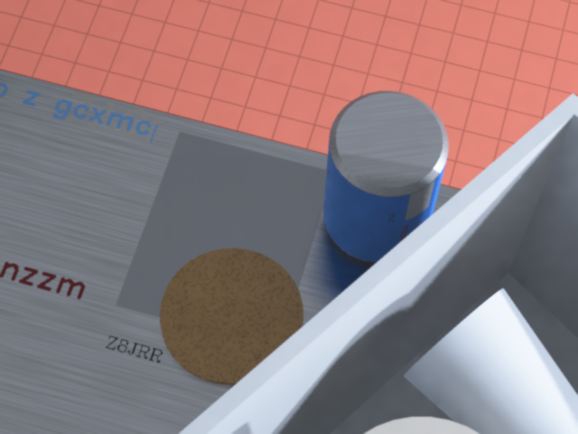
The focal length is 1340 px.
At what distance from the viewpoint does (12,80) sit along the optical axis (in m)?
0.97

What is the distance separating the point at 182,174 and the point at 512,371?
32.8 cm

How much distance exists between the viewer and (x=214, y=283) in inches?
35.39

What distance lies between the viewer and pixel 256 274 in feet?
2.96

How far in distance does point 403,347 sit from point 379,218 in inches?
3.23

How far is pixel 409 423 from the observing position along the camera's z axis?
0.65 metres

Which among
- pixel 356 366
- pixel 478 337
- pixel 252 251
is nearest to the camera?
pixel 478 337

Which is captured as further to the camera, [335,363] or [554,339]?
[554,339]

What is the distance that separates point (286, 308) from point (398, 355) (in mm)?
93

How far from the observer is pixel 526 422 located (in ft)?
2.27

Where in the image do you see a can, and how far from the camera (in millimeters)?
(382, 172), 817 millimeters

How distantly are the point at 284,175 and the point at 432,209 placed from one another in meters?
0.12

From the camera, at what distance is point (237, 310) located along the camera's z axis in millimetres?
891

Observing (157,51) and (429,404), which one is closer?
(429,404)

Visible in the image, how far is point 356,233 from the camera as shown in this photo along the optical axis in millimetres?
874

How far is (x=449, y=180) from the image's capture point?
196.9 centimetres

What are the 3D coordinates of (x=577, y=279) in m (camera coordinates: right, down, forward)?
(0.179, 0.039, 0.832)

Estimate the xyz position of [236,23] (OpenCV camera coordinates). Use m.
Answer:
(-0.082, -0.300, 2.080)
